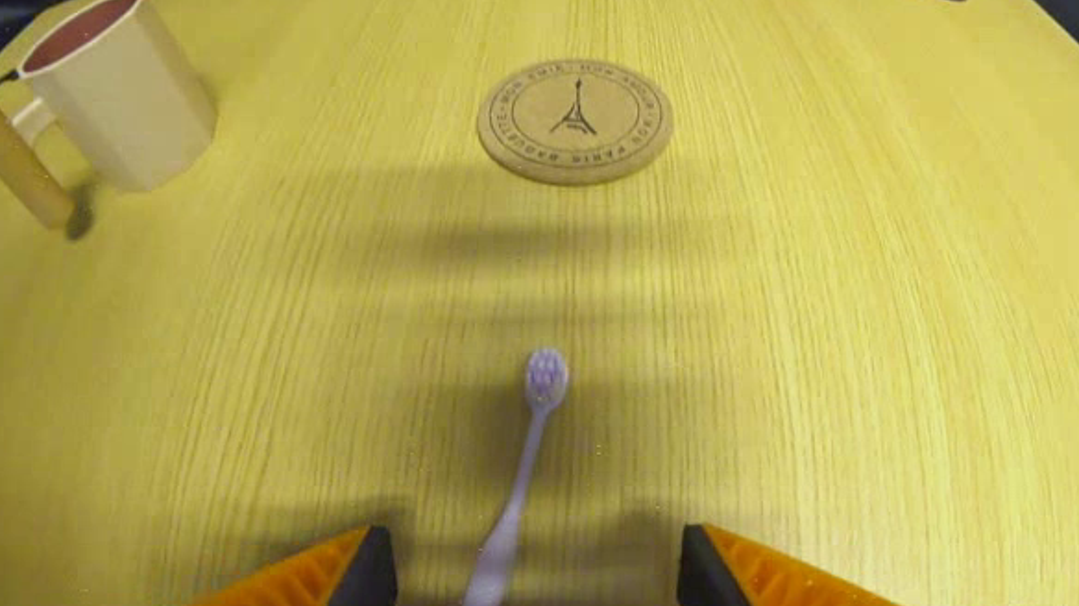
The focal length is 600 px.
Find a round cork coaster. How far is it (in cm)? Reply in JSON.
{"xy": [575, 113], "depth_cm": 26.7}
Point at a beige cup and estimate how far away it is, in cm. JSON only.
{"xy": [108, 72], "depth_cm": 21.0}
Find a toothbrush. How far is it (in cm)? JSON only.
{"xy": [544, 372], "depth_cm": 19.8}
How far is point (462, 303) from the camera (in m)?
0.218
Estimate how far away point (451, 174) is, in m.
0.254
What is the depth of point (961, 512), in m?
0.150
